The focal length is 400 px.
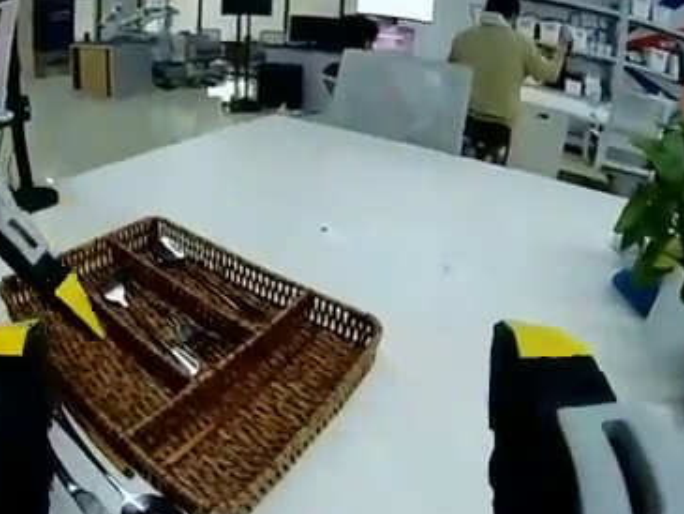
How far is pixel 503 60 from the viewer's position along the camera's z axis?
1.88 m

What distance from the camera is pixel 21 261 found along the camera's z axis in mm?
183

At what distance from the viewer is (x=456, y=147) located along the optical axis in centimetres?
115.0

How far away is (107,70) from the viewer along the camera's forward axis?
3896mm

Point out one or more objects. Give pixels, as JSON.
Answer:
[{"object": "tray", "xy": [268, 464]}]

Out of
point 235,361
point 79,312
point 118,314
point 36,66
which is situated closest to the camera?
point 79,312

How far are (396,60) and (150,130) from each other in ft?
10.10

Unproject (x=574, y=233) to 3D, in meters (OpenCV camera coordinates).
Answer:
(0.498, -0.017, 0.743)

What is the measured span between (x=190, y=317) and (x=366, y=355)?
0.20 m

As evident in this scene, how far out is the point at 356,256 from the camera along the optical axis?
59.7 centimetres

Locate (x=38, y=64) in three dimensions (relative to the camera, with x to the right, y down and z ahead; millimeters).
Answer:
(-4475, -2665, 4071)

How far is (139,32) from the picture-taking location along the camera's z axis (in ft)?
14.22

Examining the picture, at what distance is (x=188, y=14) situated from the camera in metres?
4.77

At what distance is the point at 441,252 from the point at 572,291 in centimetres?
24.0

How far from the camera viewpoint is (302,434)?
11.12 inches

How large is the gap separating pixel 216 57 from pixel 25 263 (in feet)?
18.86

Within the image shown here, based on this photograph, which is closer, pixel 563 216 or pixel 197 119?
pixel 563 216

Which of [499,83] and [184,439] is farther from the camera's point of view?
[499,83]
